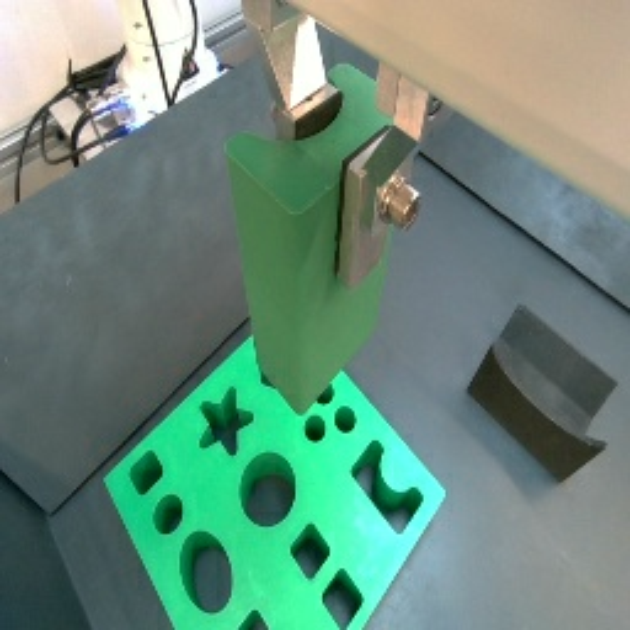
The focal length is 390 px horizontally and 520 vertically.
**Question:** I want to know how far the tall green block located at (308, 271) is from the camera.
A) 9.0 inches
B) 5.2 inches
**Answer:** B

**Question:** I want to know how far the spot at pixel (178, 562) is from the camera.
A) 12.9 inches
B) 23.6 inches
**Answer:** A

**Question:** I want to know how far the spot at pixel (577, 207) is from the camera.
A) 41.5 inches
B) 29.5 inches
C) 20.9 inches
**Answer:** C

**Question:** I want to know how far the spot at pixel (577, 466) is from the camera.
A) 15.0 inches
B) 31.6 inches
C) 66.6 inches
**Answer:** A

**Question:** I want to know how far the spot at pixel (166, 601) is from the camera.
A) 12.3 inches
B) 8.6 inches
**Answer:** A

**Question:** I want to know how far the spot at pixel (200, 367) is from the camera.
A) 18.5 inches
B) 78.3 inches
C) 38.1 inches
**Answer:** A

